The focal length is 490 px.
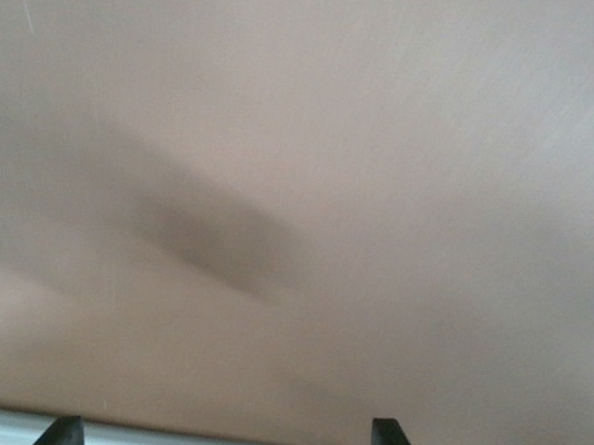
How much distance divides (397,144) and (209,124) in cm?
8.2

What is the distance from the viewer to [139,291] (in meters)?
0.241

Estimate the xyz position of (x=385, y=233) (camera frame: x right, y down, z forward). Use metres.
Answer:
(0.041, 0.005, 0.236)

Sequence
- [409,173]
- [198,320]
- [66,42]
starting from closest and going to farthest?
1. [66,42]
2. [409,173]
3. [198,320]

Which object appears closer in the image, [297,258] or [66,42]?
[66,42]

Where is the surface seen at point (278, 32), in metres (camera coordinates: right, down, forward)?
(-0.008, -0.076, 0.202)

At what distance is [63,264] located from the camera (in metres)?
0.234

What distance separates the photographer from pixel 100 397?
10.39 inches

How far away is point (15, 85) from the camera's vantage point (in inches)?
8.00

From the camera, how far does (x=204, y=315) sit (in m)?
0.248

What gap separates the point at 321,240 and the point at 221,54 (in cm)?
9.4

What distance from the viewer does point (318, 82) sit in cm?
21.0

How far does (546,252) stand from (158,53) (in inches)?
7.82

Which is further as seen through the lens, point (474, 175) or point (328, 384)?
point (328, 384)

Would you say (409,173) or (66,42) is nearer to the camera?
(66,42)

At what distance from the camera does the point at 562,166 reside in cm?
22.8

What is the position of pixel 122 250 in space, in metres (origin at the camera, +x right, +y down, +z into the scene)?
(-0.085, 0.014, 0.233)

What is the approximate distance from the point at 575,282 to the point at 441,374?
0.081 m

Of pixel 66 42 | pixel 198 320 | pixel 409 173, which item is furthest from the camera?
pixel 198 320

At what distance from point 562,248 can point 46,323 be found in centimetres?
26.1

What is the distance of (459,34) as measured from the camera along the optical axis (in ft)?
0.676

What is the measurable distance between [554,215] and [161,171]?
181mm

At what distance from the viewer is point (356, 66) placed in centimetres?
20.8
